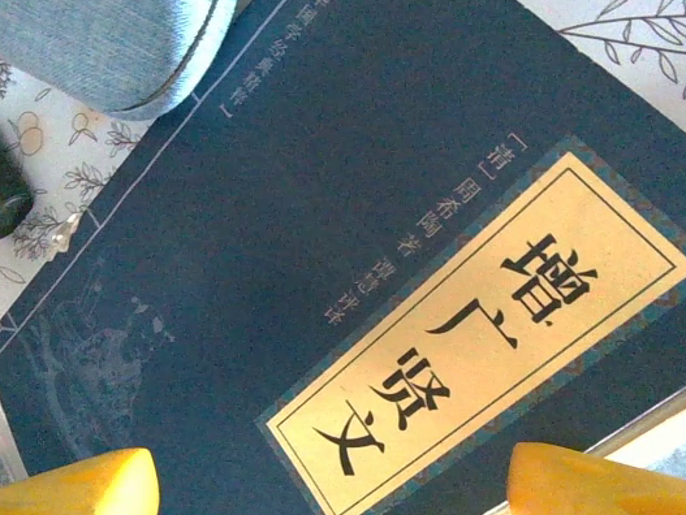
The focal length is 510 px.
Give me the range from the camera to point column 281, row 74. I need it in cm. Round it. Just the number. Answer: 13
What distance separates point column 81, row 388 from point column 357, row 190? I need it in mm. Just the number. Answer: 104
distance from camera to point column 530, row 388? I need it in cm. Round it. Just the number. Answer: 10
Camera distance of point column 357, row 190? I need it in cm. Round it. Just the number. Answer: 12
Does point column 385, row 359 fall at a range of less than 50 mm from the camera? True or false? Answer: False.
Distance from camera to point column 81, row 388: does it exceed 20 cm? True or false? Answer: False.
